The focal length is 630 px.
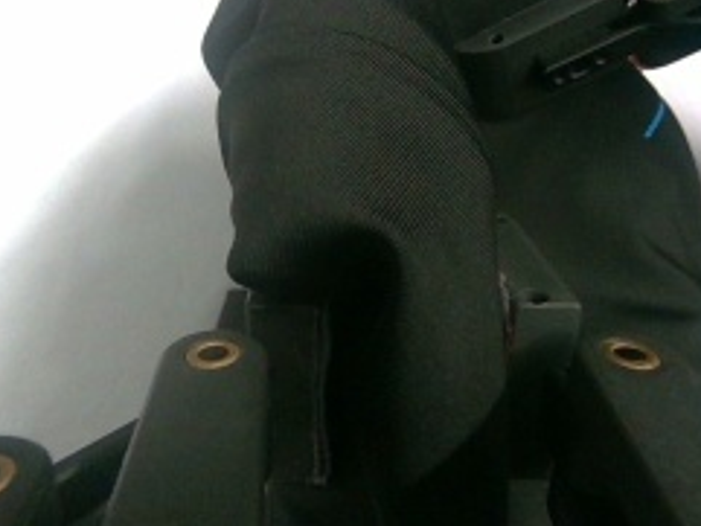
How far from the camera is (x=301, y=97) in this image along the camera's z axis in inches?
3.41

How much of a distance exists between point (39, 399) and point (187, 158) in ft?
0.286

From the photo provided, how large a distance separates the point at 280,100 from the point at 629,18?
10.2 cm

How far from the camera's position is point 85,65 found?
0.206 meters

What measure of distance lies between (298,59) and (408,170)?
24mm

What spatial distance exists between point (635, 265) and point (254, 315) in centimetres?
19.1

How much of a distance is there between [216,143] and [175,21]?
0.196 feet

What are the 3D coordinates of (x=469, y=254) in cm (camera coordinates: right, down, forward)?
(1.5, -0.1, 8.1)

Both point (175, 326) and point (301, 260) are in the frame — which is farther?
point (175, 326)

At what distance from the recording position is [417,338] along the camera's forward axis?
0.075 metres

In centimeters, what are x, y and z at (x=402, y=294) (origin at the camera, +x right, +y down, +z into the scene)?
(0.6, 0.4, 7.6)

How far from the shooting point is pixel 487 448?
3.00 inches

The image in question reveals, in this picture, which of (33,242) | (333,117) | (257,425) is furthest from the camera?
(33,242)

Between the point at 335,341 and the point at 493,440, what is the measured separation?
2.3 cm

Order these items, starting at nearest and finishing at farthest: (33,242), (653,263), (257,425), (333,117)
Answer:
(257,425)
(333,117)
(33,242)
(653,263)

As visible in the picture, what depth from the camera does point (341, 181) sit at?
80 millimetres

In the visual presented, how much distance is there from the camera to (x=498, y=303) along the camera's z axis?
81 millimetres

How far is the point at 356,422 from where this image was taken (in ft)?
0.271

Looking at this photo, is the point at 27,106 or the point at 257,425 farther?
the point at 27,106

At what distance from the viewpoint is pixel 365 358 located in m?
0.080

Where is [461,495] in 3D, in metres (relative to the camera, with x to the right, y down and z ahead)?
(0.013, 0.027, 0.076)

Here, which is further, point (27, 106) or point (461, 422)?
point (27, 106)

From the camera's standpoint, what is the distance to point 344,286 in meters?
0.081
